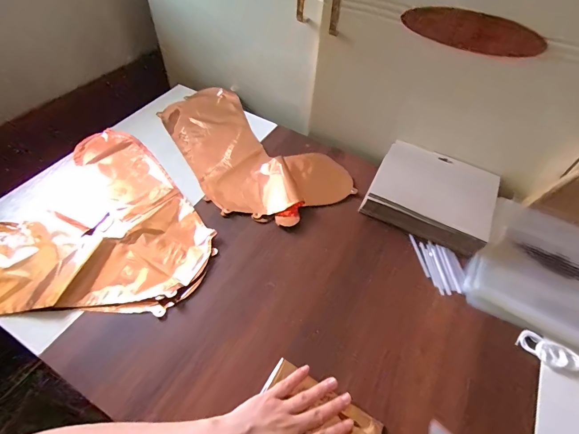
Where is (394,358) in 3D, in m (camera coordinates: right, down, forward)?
(0.137, 0.186, 0.429)

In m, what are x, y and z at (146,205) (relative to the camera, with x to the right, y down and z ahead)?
(-0.246, -0.020, 0.565)

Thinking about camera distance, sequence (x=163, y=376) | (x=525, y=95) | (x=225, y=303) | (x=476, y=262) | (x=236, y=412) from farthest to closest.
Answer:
(x=525, y=95) → (x=476, y=262) → (x=225, y=303) → (x=163, y=376) → (x=236, y=412)

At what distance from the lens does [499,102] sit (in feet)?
2.036

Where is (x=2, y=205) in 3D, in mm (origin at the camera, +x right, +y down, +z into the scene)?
(-485, -19, 552)

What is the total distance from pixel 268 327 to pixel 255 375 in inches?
2.39

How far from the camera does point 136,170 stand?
60.8cm

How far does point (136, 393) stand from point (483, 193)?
1.911ft

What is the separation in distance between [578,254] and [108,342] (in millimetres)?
695

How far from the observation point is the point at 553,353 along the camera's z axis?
436mm

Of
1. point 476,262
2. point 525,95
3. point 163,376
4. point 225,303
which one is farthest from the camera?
point 525,95

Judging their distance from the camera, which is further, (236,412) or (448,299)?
(448,299)

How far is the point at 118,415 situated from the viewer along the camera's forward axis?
0.374 m

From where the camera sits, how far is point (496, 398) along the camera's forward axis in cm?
40.6

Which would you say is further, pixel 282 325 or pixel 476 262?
pixel 476 262

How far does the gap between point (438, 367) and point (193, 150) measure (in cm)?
56.9

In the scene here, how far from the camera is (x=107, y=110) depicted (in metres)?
0.850

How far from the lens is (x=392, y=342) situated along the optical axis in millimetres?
443

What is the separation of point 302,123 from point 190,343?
1.575ft

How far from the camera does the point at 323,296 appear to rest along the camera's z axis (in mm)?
481

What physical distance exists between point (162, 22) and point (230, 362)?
2.995ft

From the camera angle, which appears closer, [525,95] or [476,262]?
[476,262]

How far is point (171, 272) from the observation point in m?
0.480
